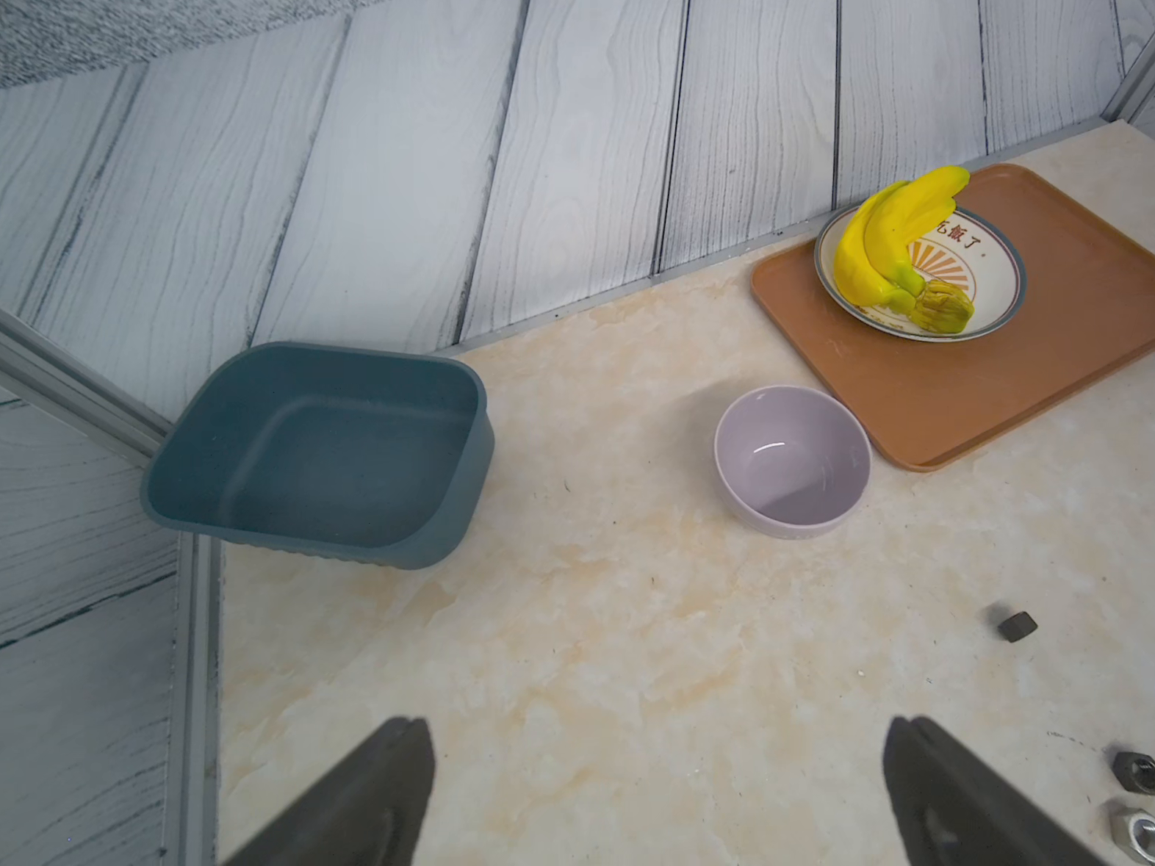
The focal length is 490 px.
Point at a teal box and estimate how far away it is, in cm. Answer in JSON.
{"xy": [454, 511], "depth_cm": 37.0}
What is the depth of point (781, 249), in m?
0.550
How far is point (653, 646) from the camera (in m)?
0.355
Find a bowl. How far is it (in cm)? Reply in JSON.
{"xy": [788, 456], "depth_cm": 39.8}
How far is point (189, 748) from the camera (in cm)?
35.4
